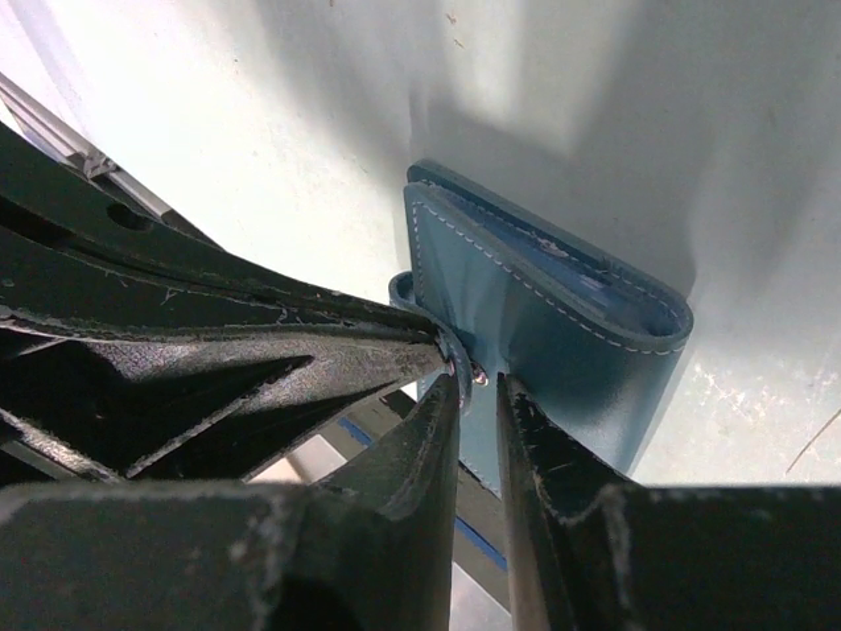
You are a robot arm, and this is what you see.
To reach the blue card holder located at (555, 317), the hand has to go right.
